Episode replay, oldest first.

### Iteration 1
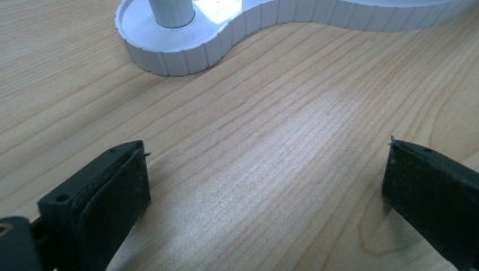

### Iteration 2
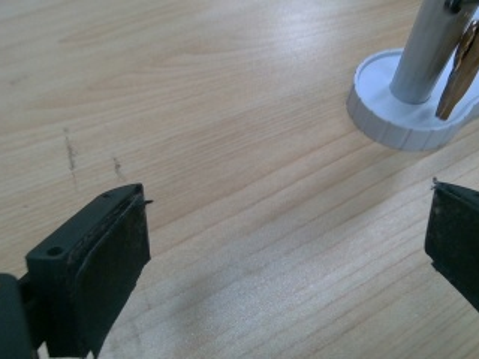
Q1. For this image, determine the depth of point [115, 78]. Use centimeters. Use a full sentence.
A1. The distance from the camera to point [115, 78] comes out to 19.7 centimeters.

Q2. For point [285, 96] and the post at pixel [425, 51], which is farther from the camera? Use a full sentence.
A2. Looking at point [285, 96] and the post at pixel [425, 51], the one further back is point [285, 96].

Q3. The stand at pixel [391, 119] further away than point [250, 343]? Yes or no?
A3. Yes

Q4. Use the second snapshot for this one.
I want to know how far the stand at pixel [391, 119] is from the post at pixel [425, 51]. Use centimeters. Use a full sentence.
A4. The estimated distance from the post at pixel [425, 51] to the stand at pixel [391, 119] is 3.1 centimeters.

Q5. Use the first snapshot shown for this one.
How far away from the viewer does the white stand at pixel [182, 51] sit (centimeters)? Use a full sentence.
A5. From the lens, the white stand at pixel [182, 51] is about 11.0 centimeters away.

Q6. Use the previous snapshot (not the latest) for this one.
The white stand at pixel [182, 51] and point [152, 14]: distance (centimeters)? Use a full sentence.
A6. The direct distance between the white stand at pixel [182, 51] and point [152, 14] works out to 3.2 centimeters.

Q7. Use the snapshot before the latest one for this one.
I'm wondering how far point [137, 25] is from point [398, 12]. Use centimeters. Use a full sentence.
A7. The estimated distance from point [137, 25] to point [398, 12] is 13.5 centimeters.

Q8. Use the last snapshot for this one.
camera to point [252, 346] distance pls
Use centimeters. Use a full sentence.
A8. The range from the camera to point [252, 346] is 11.8 centimeters.

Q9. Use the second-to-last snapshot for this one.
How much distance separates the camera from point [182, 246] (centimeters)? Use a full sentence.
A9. The depth of point [182, 246] is 8.6 centimeters.

